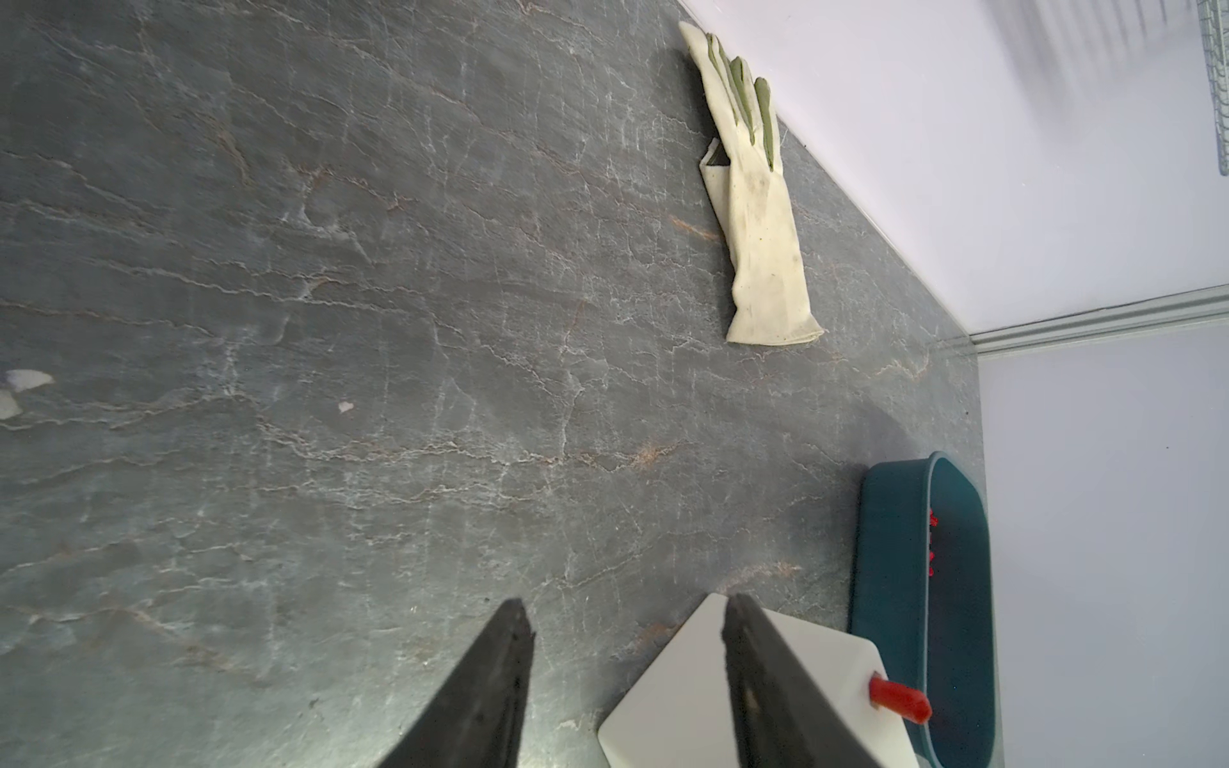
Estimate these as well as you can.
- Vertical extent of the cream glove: 0.03 meters
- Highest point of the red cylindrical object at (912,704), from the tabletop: 0.14 meters
